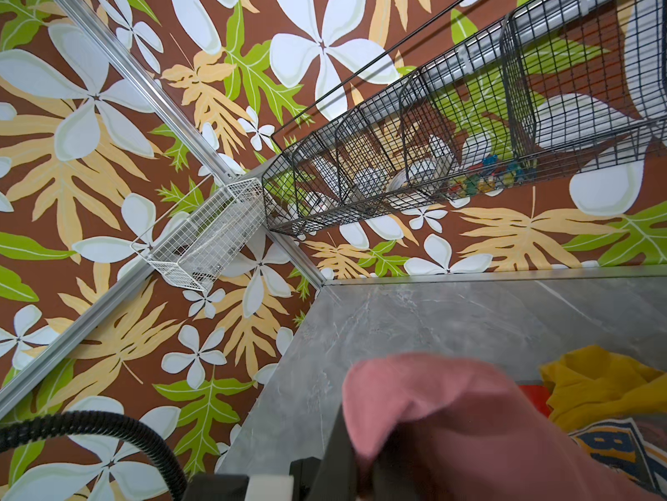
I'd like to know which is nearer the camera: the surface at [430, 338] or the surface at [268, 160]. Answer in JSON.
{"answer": "surface at [430, 338]"}

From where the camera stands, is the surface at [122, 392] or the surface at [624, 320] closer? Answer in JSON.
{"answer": "surface at [624, 320]"}

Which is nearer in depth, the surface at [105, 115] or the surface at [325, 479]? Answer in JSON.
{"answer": "surface at [325, 479]"}

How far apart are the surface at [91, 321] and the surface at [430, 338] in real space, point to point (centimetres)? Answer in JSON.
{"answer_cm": 66.5}

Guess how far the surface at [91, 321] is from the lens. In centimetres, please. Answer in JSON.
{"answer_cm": 59.5}

